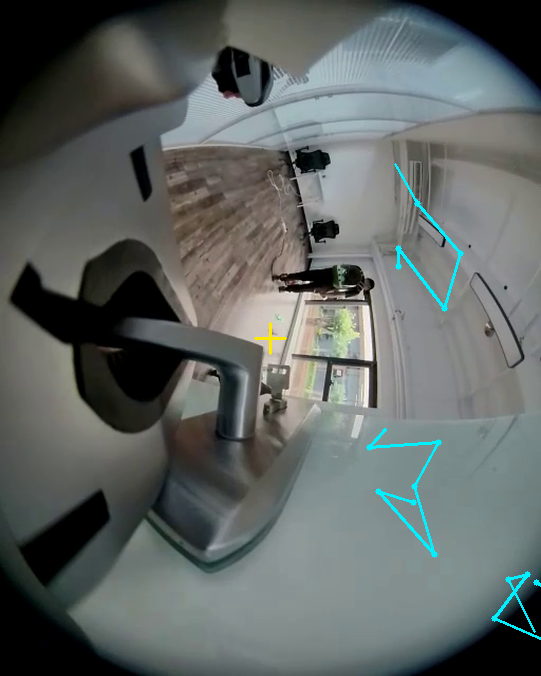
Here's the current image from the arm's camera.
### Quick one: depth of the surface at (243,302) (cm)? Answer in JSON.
{"estimate_cm": 192}

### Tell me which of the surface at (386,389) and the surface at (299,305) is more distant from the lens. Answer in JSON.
{"estimate": "surface at (299,305)"}

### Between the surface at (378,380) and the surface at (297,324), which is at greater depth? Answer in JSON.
{"estimate": "surface at (297,324)"}

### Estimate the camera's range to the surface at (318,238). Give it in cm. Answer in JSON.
{"estimate_cm": 441}

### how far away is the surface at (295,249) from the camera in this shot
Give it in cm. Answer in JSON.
{"estimate_cm": 375}

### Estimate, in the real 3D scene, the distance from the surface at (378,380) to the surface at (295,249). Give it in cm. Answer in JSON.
{"estimate_cm": 355}

